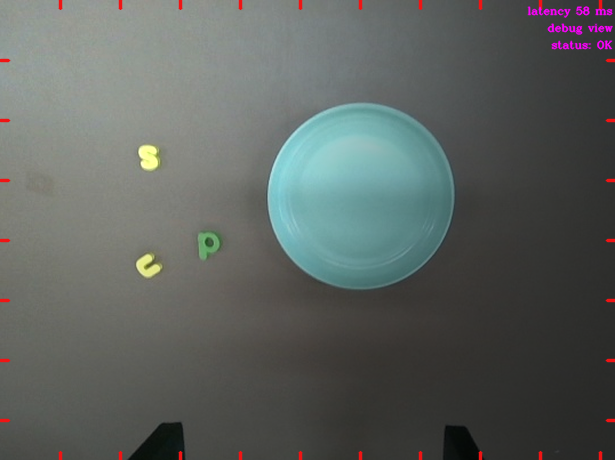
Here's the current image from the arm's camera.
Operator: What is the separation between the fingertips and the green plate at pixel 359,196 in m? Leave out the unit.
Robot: 0.360
